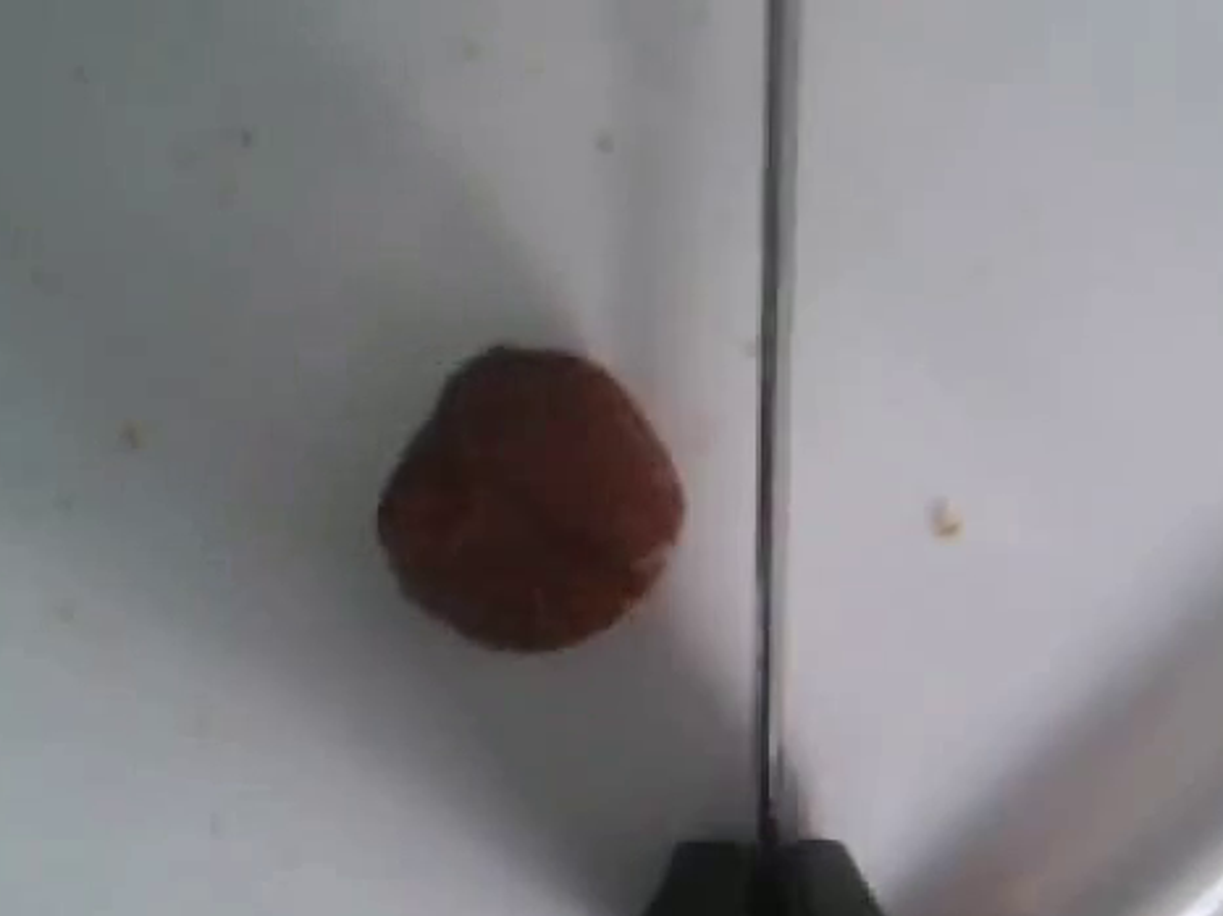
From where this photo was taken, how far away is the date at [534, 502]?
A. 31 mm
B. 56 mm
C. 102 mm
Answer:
C
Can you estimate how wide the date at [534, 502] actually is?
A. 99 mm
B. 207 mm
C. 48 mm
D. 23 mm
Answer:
D
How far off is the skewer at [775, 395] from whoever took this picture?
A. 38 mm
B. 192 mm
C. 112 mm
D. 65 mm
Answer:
C
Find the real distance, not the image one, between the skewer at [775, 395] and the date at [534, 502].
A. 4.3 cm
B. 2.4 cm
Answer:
B
